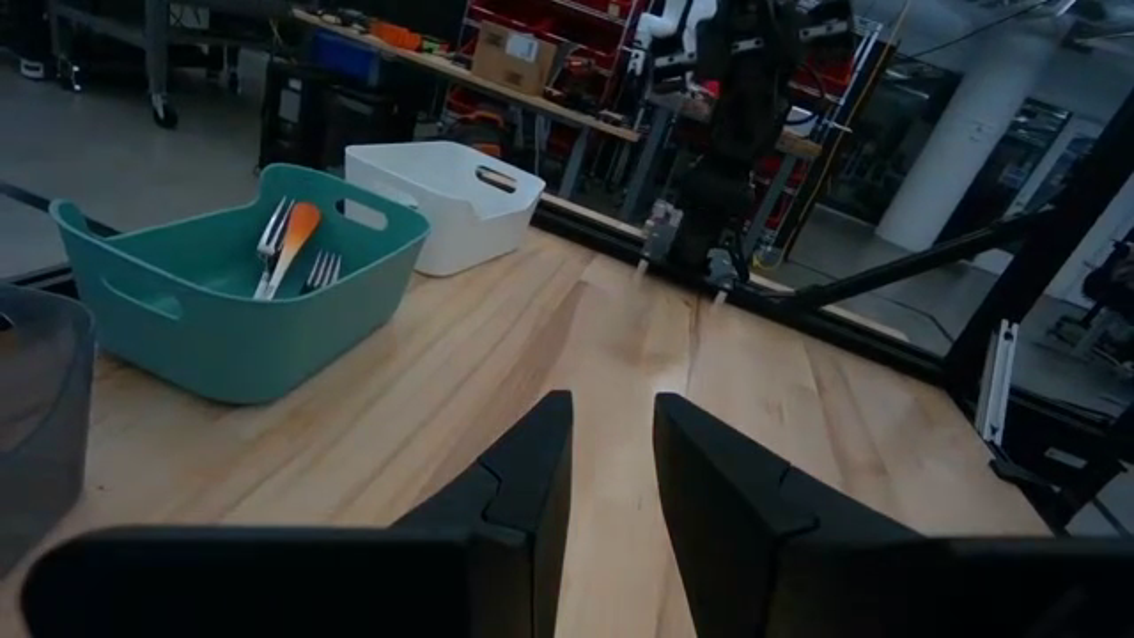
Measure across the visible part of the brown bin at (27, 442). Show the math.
Real size ≈ 9.7 cm
Opposite edges: (48, 293), (48, 530)
Size in pixels = 530 - 293 = 237 px
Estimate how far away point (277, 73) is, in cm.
292.5
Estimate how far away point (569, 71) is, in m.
3.08
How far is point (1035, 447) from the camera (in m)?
0.67
